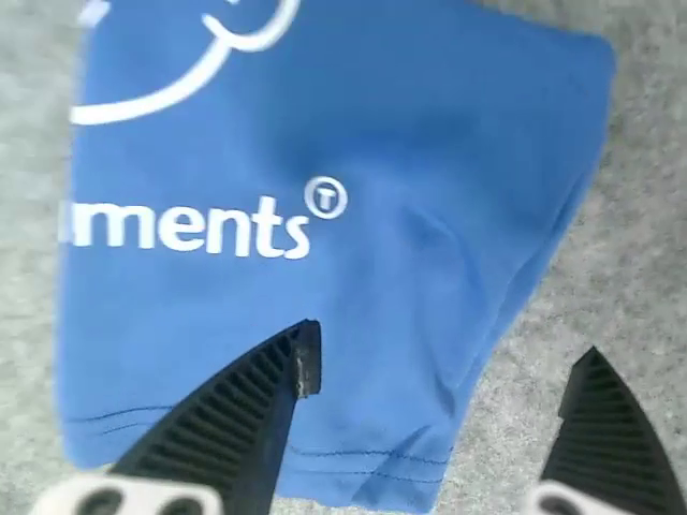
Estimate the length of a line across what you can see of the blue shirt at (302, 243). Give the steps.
Real span ≈ 15.7 cm
Edge pixels: (67, 220), (545, 267)
Apparent span = √((545 - 67)² + (267 - 220)²) = 480 px
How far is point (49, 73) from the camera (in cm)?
15.7
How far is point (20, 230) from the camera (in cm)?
17.7
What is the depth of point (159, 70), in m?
0.141
